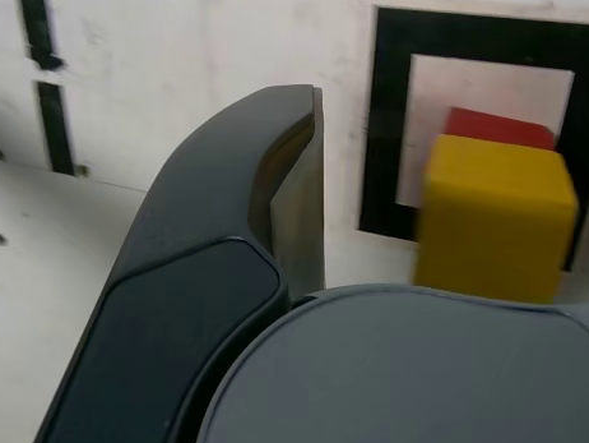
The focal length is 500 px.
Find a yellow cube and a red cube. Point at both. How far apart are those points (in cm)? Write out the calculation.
Yellow cube: pixel (494, 217), depth ≈ 13.7 cm
Red cube: pixel (500, 127), depth ≈ 19.6 cm
Offset in the image plane ≈ 3.8 cm
Depth offset = 19.6 − 13.7 = 5.9 cm
Straight-line distance = √(offset in the image plane² + depth offset²) = √(3.8² + 5.9²) = 7.0 cm
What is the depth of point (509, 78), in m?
0.20
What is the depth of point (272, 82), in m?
0.23
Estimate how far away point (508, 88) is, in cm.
19.8
